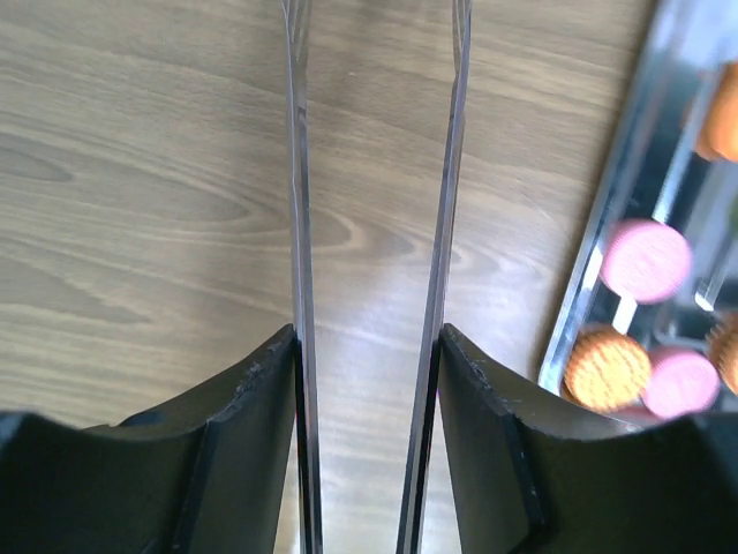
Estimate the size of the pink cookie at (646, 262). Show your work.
Actual size ≈ 4.4 cm
Edges: (633, 299), (661, 224)
Size in pixels = √((661 − 633)² + (299 − 224)²) = 80 px
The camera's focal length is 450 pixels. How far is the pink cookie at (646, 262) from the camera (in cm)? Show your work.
Distance from the camera = focal length × actual size / size in pixels = 450 × 4.4 / 80 = 24.8 cm
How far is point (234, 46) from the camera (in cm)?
22.2
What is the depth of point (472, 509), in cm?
9.8
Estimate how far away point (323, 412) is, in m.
0.283
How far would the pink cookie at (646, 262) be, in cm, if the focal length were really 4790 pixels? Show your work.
Distance from the camera = focal length × actual size / size in pixels = 4790 × 4.4 / 80 = 263.4 cm
